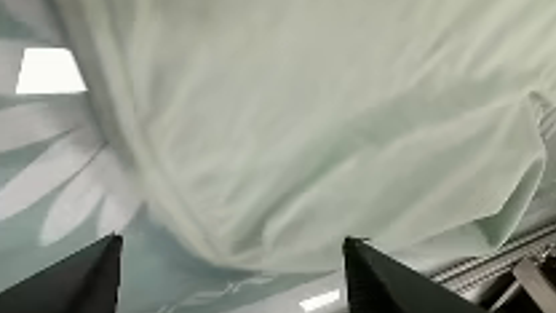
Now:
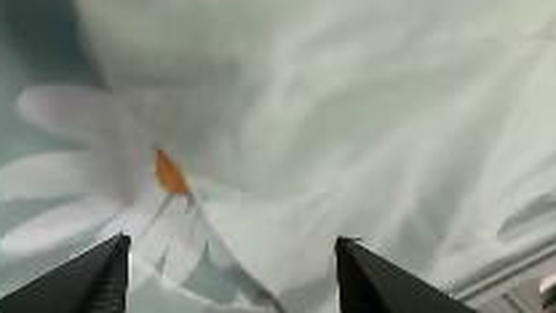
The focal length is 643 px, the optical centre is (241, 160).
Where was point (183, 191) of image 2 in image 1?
moved
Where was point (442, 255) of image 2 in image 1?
hidden
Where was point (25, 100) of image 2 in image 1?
out of view
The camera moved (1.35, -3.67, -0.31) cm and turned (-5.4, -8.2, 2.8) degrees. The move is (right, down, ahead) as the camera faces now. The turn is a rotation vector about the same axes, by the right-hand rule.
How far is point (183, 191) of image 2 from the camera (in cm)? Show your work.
Match in image 1: it moved, so can't triangulate
Depth ≈ 18.4 cm
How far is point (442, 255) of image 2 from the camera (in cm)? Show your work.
Match in image 1: hidden, so can't triangulate
Depth ≈ 35.4 cm
